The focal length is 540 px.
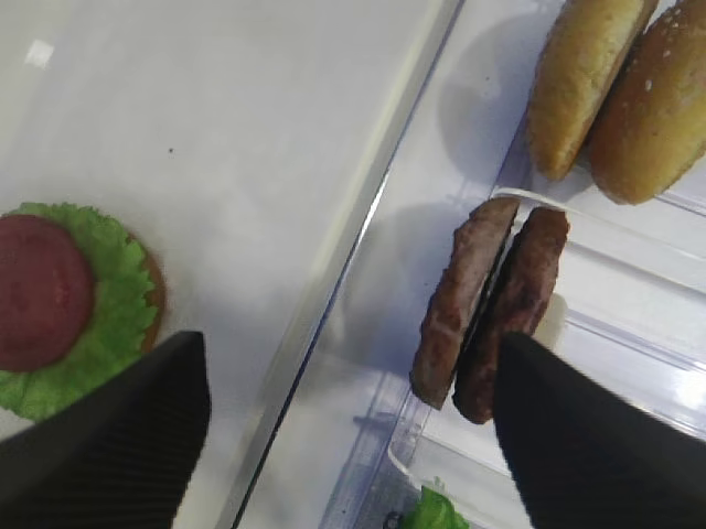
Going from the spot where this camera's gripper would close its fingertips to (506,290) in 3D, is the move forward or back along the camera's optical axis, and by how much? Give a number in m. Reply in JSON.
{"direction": "forward", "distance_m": 0.065}

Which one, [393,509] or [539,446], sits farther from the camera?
[393,509]

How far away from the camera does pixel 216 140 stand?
30.8 cm

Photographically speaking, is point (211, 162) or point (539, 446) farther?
point (211, 162)

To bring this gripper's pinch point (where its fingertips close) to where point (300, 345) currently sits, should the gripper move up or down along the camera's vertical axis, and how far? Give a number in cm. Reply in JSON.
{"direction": "down", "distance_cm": 2.7}

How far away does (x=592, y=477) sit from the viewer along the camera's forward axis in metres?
0.078

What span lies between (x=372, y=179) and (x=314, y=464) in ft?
0.506

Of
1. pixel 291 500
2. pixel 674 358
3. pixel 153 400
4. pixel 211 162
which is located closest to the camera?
pixel 153 400

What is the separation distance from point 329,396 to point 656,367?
0.162 m

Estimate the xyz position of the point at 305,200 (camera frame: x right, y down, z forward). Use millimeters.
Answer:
(-28, -26, 296)

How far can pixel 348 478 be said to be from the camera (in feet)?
0.917

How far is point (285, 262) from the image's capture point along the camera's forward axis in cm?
29.4

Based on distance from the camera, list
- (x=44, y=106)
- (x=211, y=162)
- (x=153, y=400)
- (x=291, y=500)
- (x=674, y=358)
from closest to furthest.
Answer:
(x=153, y=400) < (x=674, y=358) < (x=291, y=500) < (x=211, y=162) < (x=44, y=106)

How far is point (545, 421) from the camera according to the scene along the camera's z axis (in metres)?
0.095

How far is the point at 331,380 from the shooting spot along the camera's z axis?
0.938ft

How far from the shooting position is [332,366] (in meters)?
0.287

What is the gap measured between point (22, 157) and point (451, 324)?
28.4 cm

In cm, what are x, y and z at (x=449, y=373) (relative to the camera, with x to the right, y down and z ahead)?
(3.3, 4.4, 19.1)

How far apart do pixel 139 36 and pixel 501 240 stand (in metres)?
0.254

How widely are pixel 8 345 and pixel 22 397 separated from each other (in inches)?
1.13

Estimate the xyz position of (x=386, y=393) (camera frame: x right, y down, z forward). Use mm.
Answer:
(16, 76, 281)

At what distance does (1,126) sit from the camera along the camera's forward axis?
33.0cm

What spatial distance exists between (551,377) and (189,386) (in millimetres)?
69

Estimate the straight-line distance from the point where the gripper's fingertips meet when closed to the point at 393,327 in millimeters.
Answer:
163

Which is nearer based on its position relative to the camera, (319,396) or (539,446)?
(539,446)

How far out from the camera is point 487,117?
0.287 m

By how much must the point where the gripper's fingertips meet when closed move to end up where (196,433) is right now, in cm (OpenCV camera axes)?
(-3.3, 1.4, -0.9)
